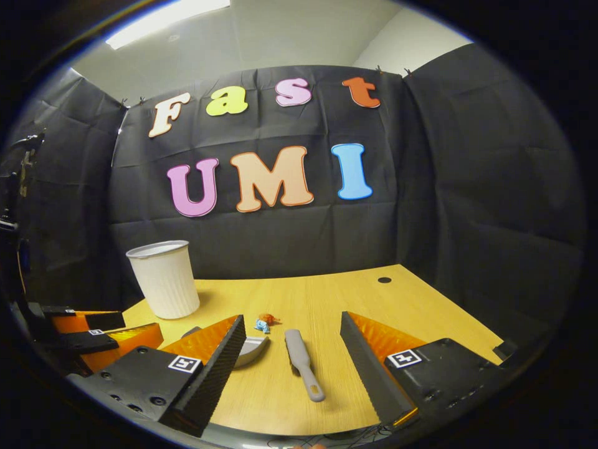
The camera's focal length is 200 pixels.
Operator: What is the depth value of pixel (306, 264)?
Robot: 94.7 cm
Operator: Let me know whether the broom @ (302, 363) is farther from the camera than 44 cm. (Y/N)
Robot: N
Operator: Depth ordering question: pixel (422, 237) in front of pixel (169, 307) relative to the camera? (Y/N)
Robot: N
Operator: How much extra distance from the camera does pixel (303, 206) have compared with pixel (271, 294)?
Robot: 17.0 cm
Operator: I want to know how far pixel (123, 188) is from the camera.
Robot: 84.7 cm
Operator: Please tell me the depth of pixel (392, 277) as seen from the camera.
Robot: 80.8 cm
